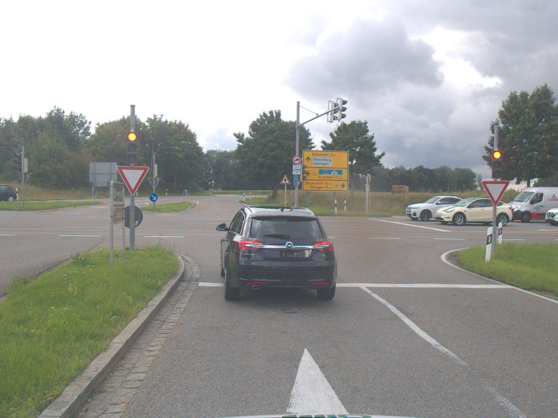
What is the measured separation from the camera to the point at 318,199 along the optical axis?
61.3 metres

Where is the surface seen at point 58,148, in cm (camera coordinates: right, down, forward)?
(-2586, -675, 6698)

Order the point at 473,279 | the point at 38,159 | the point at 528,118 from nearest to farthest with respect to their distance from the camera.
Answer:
the point at 473,279 < the point at 528,118 < the point at 38,159

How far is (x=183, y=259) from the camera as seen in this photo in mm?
13917

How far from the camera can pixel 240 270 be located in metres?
8.31

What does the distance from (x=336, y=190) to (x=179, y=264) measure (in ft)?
95.0

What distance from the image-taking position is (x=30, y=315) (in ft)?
21.7

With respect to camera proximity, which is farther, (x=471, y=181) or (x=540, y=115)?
(x=540, y=115)

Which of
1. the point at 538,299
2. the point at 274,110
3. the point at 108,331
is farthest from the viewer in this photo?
the point at 274,110

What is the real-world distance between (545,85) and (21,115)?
222 feet

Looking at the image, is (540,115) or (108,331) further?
(540,115)

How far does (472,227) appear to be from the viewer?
30082mm

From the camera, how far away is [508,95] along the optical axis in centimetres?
5234

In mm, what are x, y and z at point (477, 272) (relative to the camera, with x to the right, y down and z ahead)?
(4744, 1453, 13341)

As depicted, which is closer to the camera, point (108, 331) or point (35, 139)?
point (108, 331)

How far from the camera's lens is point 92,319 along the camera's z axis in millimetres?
6570

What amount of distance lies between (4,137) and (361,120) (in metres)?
48.0

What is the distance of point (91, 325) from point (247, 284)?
7.75 feet

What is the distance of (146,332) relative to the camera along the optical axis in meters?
6.85

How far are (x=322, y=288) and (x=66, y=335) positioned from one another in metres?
4.58

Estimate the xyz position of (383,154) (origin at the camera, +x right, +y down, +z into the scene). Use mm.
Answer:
(10900, -5427, 58474)

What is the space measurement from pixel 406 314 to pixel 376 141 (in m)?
50.6

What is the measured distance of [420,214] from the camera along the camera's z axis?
121 feet
